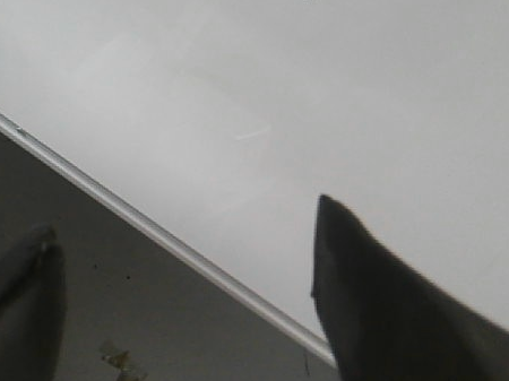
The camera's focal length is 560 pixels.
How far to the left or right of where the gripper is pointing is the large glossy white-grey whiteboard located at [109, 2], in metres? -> left 0.059
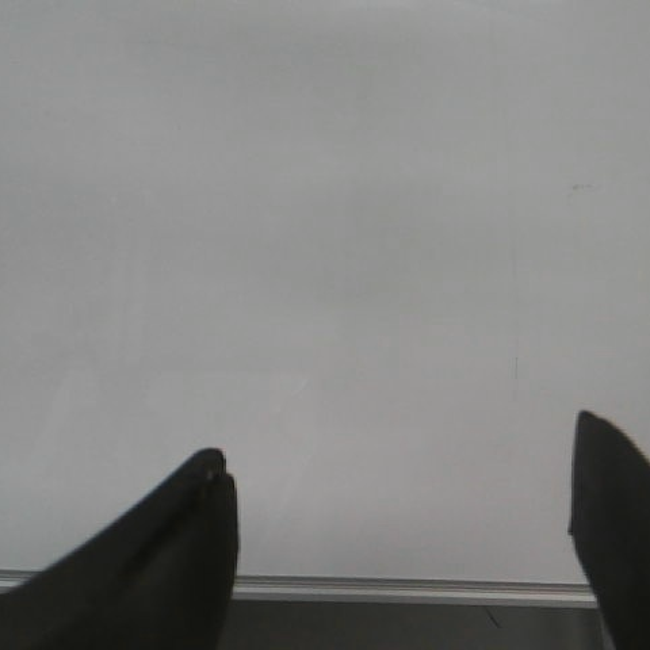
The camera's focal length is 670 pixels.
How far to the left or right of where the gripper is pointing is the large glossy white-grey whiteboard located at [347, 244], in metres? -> left 0.028
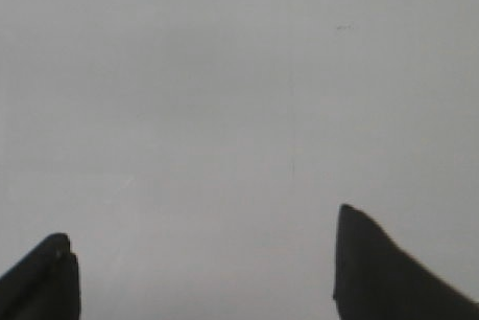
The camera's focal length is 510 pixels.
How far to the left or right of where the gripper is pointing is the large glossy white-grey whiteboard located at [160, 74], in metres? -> left 0.030
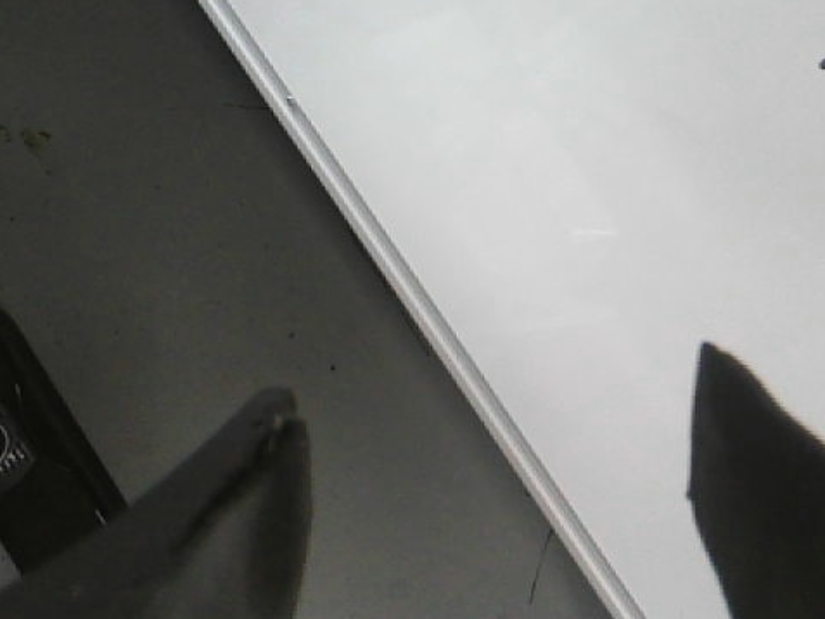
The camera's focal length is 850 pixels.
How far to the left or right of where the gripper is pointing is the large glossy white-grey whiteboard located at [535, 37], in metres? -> right 0.016
